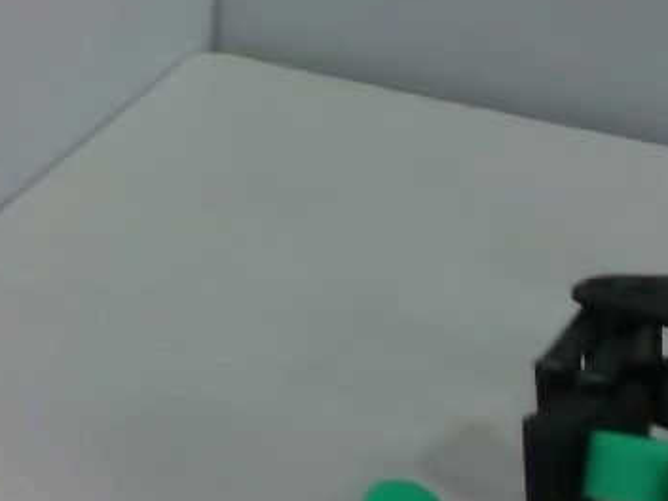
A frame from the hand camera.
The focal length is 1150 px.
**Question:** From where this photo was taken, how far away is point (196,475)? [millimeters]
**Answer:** That's 445 mm.

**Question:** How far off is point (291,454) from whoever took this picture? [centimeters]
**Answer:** Depth: 46.3 cm.

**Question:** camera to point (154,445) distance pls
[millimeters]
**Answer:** Roughly 456 mm.

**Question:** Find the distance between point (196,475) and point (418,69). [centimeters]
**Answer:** Approximately 41.8 cm.

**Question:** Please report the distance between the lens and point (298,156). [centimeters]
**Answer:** It's about 68.9 cm away.

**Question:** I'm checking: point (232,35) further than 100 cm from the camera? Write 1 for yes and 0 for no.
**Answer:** 0

